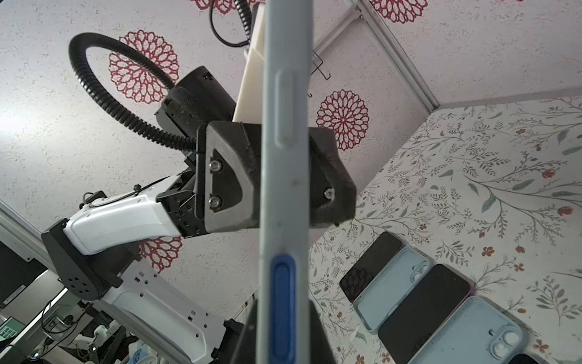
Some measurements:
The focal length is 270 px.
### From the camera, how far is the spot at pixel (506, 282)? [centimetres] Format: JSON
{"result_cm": 37.1}

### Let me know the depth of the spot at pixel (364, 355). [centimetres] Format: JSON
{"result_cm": 44.8}

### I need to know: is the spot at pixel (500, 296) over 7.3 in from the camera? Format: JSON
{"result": true}

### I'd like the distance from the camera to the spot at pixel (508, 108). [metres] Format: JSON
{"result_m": 0.584}

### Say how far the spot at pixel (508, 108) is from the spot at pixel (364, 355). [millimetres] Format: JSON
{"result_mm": 553}

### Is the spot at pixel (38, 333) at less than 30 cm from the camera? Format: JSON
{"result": false}

